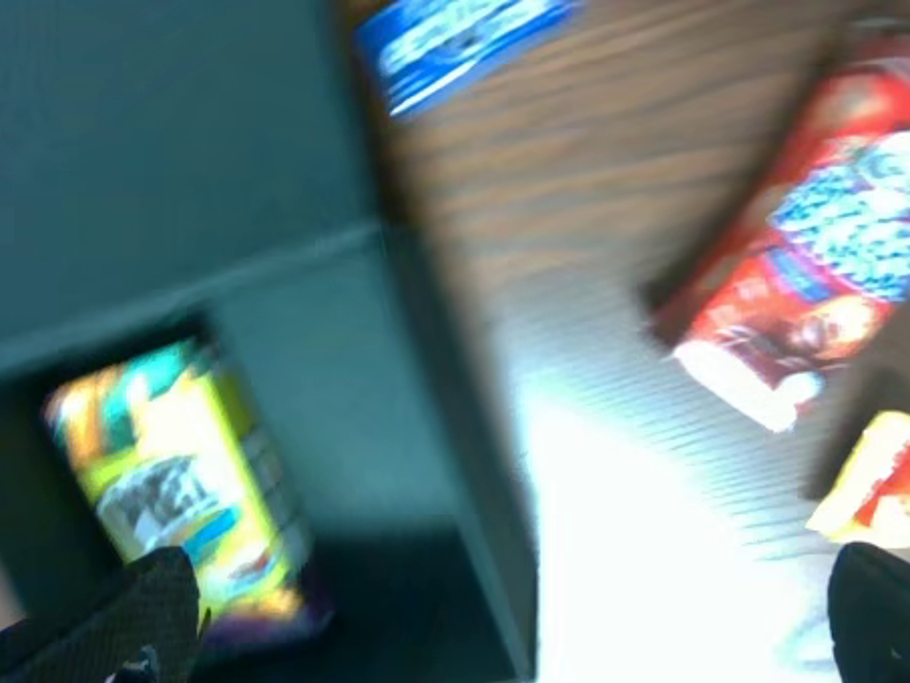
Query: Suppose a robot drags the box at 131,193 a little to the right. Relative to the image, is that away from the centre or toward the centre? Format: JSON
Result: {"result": "toward the centre"}
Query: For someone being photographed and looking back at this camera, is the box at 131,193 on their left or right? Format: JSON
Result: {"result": "right"}
